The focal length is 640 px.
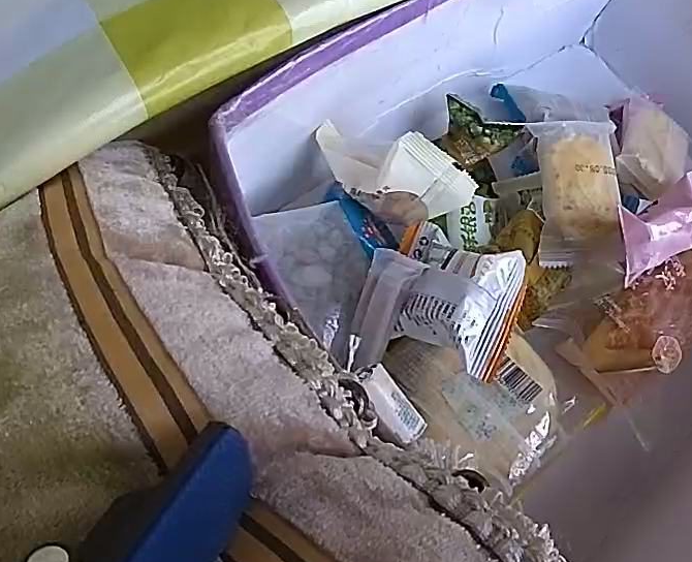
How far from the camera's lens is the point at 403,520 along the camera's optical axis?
11.7 centimetres

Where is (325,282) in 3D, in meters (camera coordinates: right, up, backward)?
(-0.009, -0.001, -0.280)

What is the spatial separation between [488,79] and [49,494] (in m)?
0.343

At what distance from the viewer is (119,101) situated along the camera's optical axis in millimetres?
188

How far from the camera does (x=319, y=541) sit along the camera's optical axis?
4.15 inches

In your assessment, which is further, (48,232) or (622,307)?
(622,307)

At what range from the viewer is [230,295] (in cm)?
17.0

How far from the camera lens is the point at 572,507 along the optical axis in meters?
0.296

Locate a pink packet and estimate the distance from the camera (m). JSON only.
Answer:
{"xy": [667, 226], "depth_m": 0.279}

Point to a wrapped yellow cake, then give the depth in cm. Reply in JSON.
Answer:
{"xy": [574, 184], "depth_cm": 30.0}

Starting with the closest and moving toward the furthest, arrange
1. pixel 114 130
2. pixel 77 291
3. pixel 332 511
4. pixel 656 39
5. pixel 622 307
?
pixel 332 511 < pixel 77 291 < pixel 114 130 < pixel 622 307 < pixel 656 39

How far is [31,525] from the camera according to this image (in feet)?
0.321

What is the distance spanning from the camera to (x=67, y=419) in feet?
0.375

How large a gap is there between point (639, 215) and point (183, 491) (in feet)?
0.838

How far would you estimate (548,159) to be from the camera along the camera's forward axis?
0.307 m

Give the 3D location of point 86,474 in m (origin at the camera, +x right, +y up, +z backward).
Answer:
(-0.050, -0.035, -0.107)

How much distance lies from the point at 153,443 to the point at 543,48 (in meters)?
0.361

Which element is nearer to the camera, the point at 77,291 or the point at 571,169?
the point at 77,291

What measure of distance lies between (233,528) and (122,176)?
0.134 metres
